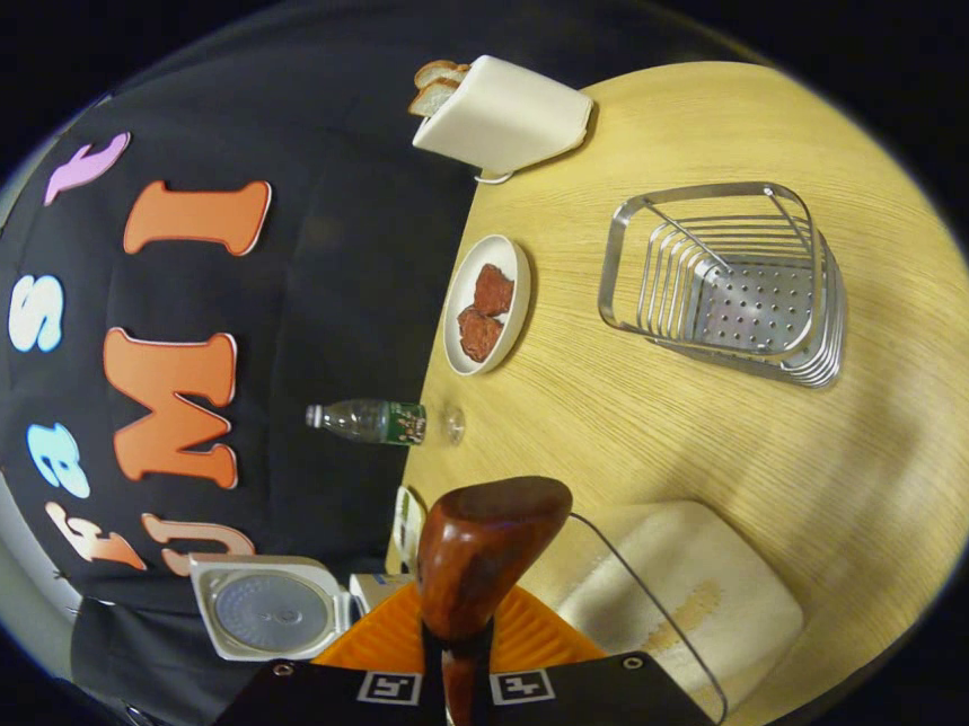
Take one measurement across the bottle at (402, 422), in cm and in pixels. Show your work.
Actual span: about 21.6 cm
Edge pixels: (305, 416), (463, 427)
Apparent span = sqrt((463 - 305)^2 + (427 - 416)^2) = 158 px
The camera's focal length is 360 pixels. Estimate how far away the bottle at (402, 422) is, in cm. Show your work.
Distance from the camera = focal length * actual span / apparent span = 360 * 21.6 / 158 = 49.2 cm
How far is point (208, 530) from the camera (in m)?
0.673
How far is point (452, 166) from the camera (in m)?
0.535
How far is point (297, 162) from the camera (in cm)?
44.6
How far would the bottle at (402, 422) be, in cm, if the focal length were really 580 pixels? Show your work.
Distance from the camera = focal length * actual span / apparent span = 580 * 21.6 / 158 = 79.3 cm
